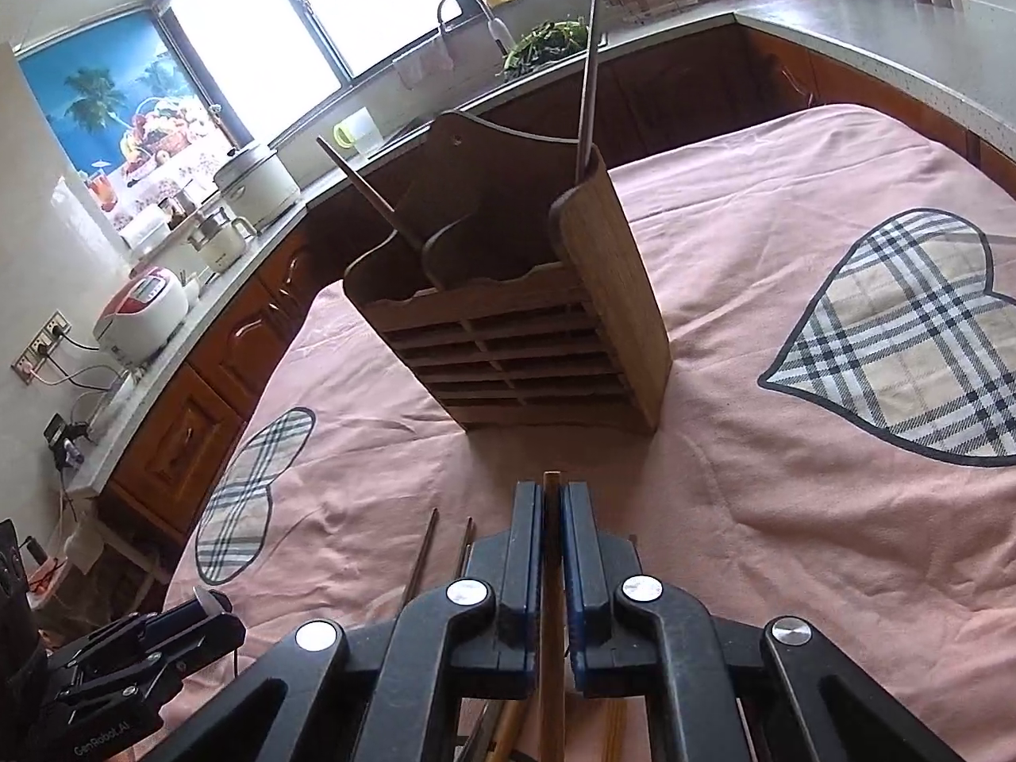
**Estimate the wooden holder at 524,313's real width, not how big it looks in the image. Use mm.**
It's about 175 millimeters across.

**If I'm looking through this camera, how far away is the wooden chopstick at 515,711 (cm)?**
I'd say 17.8 centimeters.

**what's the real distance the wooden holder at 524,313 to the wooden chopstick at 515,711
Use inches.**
It comes to 7.3 inches.

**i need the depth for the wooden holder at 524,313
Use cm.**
About 23.0 centimeters from the camera.

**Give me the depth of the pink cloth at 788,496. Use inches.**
7.8 inches from the camera.

